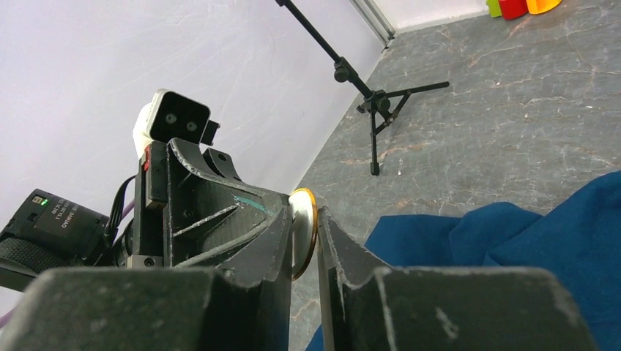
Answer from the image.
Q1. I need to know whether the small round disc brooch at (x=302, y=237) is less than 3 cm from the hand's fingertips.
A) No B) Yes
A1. B

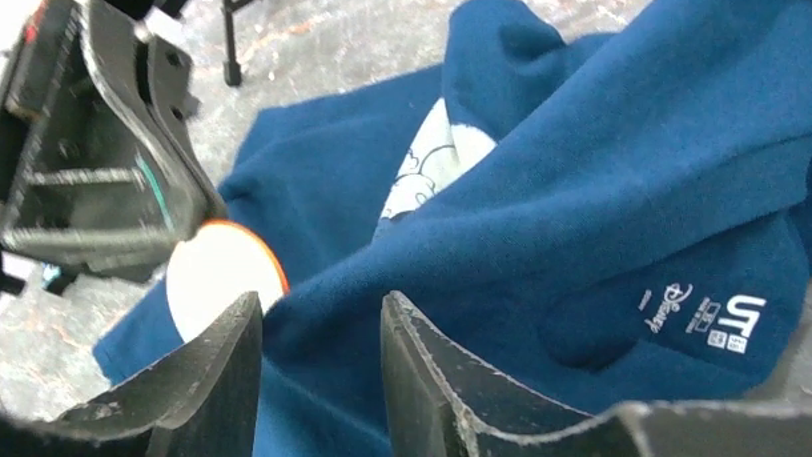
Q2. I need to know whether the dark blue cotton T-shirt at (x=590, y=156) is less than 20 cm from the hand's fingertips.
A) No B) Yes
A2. B

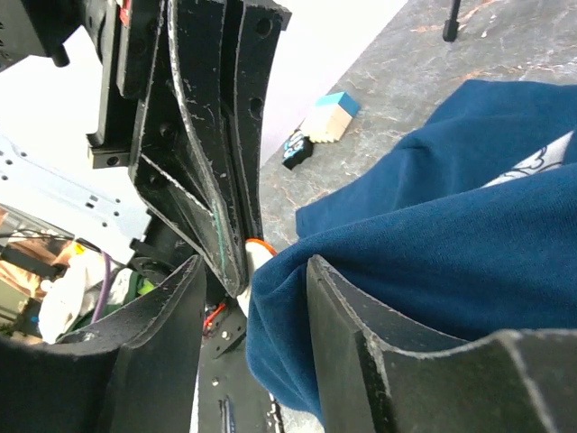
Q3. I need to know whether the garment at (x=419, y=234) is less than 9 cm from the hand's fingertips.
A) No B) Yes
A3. B

